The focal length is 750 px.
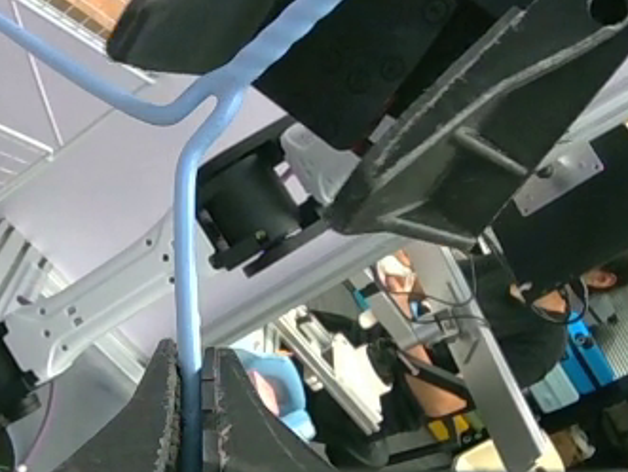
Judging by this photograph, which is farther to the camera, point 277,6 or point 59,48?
point 59,48

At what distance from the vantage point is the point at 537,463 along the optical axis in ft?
3.25

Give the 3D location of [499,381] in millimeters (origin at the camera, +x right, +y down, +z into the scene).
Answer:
(248, 198, 1042)

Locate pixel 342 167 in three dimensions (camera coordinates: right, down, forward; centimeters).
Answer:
(1.7, -4.5, 50.1)

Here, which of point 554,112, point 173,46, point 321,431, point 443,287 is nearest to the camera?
point 173,46

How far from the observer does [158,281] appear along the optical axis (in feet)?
1.88

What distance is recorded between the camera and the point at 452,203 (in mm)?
194

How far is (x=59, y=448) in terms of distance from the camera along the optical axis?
789 mm

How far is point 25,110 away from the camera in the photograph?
2.719ft

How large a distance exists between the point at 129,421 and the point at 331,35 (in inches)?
5.39

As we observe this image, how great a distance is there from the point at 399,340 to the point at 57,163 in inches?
21.63

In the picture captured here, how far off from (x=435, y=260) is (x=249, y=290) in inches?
11.93

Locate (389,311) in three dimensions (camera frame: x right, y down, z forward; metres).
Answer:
(0.106, 0.109, 1.092)

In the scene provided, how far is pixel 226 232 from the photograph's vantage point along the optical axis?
56.6 centimetres

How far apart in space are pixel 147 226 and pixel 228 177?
414mm

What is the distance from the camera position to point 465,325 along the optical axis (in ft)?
3.59

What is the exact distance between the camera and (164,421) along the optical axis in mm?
106

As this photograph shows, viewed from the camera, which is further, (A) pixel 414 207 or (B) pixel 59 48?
(B) pixel 59 48

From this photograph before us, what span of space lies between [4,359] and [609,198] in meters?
0.73

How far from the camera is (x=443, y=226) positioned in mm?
195

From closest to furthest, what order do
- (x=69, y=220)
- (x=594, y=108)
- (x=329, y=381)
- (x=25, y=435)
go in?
(x=25, y=435) < (x=594, y=108) < (x=69, y=220) < (x=329, y=381)

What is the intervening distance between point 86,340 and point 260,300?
15.20 inches

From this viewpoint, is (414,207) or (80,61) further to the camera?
(80,61)
